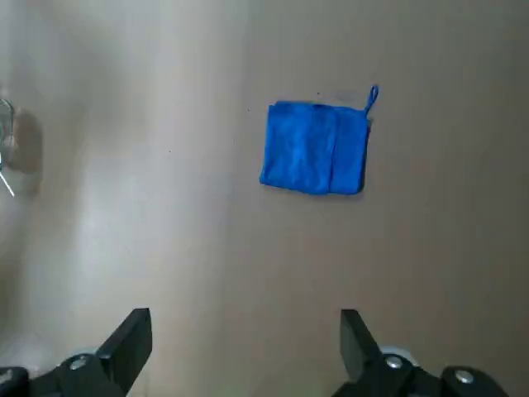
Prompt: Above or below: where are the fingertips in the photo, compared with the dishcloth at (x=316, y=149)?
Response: below

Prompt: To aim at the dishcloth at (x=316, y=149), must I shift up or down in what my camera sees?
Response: up

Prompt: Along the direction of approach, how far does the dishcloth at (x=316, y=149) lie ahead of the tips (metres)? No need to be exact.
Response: 0.41 m

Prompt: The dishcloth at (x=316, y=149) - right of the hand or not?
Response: yes

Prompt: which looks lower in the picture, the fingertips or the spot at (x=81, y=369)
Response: the spot at (x=81, y=369)

